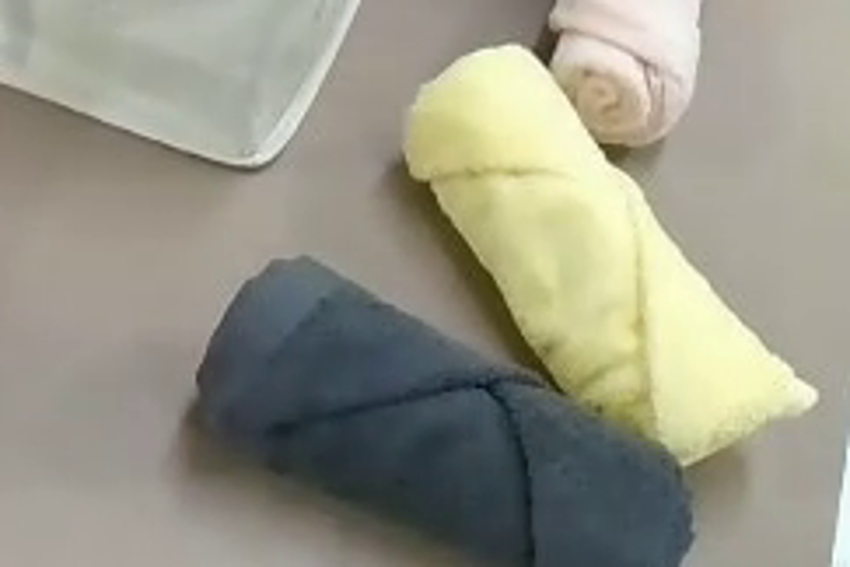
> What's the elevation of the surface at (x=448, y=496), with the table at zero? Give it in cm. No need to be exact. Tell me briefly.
Its height is 6 cm.
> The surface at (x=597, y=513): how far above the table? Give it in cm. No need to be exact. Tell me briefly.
Its height is 7 cm.
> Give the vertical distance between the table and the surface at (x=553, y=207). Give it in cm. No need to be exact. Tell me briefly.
It's 7 cm up.
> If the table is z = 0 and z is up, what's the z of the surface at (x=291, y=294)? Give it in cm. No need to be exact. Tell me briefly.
Its height is 8 cm.
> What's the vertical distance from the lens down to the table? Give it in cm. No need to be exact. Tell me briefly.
It's 50 cm up.
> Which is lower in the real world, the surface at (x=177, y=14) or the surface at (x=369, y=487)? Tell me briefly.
The surface at (x=369, y=487) is lower.
